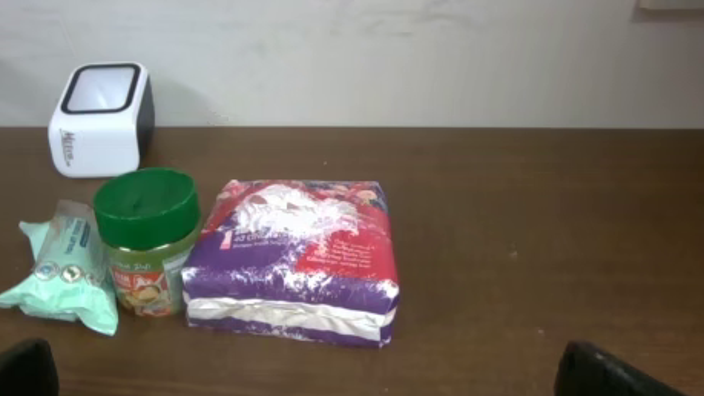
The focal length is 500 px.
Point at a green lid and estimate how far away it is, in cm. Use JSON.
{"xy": [146, 206], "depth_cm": 31.0}
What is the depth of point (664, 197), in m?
0.47
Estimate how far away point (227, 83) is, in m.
0.61
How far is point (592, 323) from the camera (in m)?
0.33
